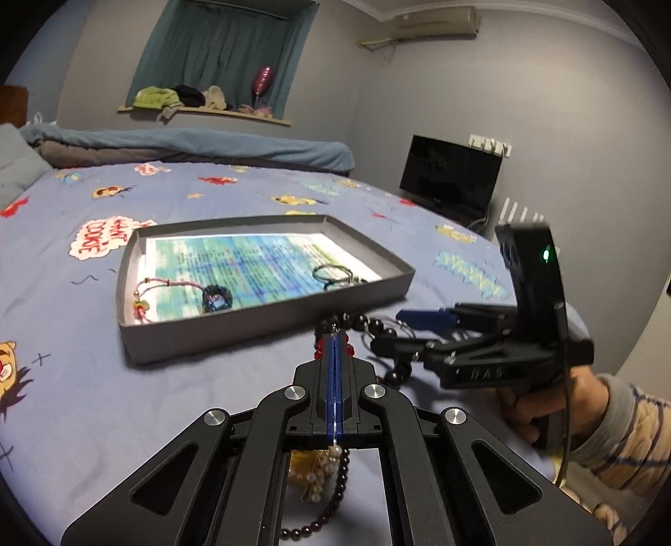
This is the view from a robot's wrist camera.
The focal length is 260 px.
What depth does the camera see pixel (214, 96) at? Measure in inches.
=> 70.3 in
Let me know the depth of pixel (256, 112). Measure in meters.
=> 2.066 m
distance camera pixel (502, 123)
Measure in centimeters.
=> 124.7 cm
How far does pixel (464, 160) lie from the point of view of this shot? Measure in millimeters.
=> 1375 mm
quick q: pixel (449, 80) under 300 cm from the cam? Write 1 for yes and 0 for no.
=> 1
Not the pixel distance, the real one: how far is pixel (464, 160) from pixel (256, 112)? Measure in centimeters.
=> 194.4 cm
